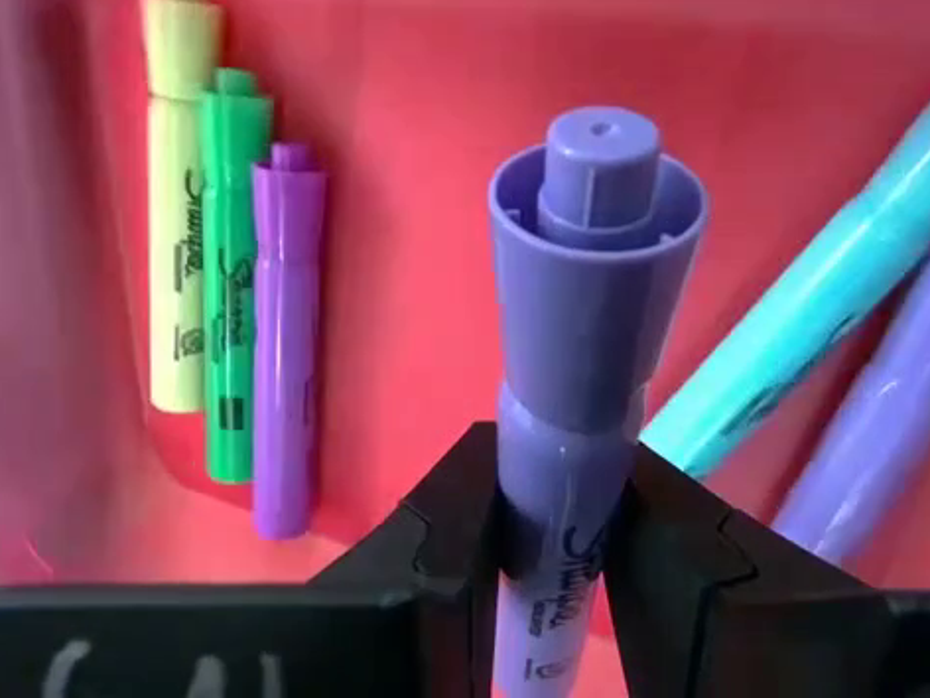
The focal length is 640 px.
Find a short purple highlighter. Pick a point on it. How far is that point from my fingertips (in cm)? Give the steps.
Where the fingertips would meet: at (559, 461), depth ≈ 11.0 cm
Short purple highlighter: at (284, 334), depth ≈ 18.1 cm
Ahead = object depth - fingertip depth = 18.1 - 11.0 = 7.1 cm
Right of the fingertips ≈ -7.1 cm
Down from the fingertips ≈ -2.4 cm
Straight-line distance = sqrt(ahead^2 + right^2 + down^2) = sqrt(7.1^2 + (-7.1)^2 + (-2.4)^2) = 10.3 cm
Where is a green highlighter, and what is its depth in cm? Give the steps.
Location: (227, 284)
Edge pixels: (235, 69), (235, 484)
Span in pixels = 484 - 69 = 415 px
Actual span ≈ 12.3 cm
Depth = focal length * actual span / span in pixels = 640 * 12.3 / 415 = 19.0 cm
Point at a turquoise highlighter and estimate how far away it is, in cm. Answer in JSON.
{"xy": [852, 265], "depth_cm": 12.3}
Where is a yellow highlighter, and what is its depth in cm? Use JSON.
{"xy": [176, 206], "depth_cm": 17.7}
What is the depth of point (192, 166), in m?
0.174
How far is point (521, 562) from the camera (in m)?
0.083
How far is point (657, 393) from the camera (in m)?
0.160
